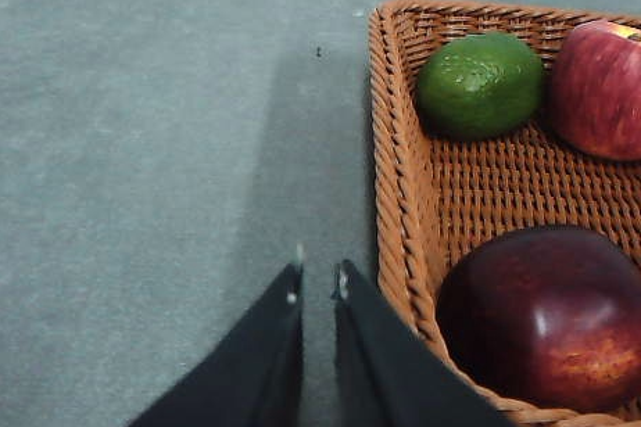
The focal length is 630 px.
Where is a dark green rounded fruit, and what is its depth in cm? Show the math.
Pixel: (480, 85)
Edge pixels: (416, 85), (540, 85)
Size in pixels = 540 - 416 = 124 px
True size ≈ 6.8 cm
Depth = focal length × true size / size in pixels = 630 × 6.8 / 124 = 34.5 cm
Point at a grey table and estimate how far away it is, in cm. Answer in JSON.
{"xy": [99, 158], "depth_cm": 34.4}
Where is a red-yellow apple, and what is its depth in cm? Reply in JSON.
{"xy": [619, 88], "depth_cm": 31.8}
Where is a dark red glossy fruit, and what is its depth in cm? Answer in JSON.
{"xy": [550, 314], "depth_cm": 18.8}
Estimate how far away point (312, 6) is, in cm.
55.3
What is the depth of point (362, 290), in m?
0.111
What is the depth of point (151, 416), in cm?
7.5
